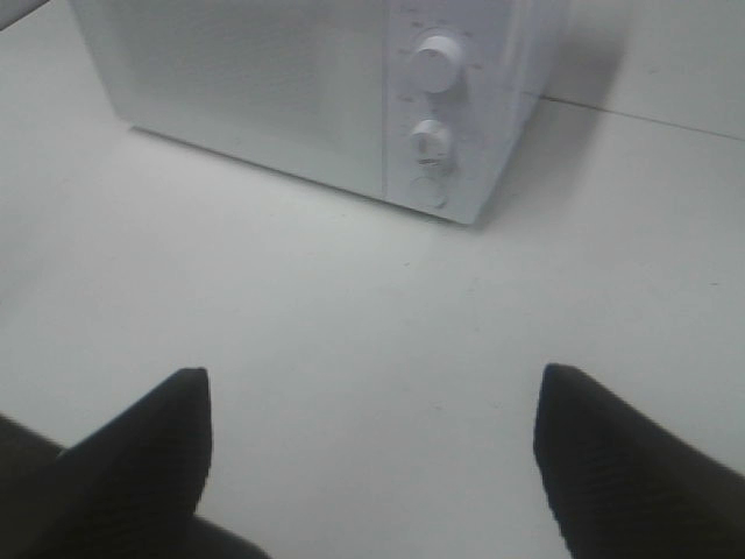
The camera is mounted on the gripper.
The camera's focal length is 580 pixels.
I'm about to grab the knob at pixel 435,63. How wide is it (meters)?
0.038 m

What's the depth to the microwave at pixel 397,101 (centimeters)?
48.2 cm

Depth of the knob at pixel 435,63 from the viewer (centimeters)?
42.3 cm

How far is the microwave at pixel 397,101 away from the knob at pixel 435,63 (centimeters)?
6.6 cm

